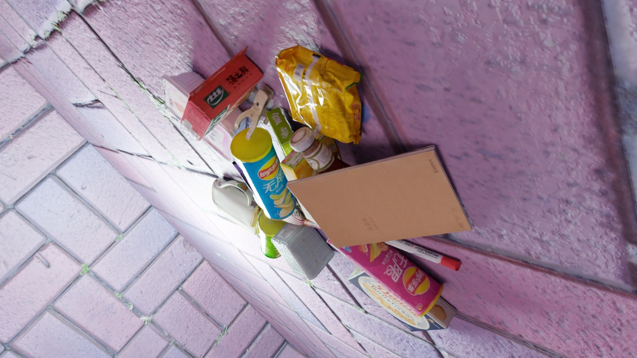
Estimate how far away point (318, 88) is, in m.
0.54
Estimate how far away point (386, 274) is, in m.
0.78
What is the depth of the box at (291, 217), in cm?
100.6
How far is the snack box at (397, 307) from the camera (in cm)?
93.1
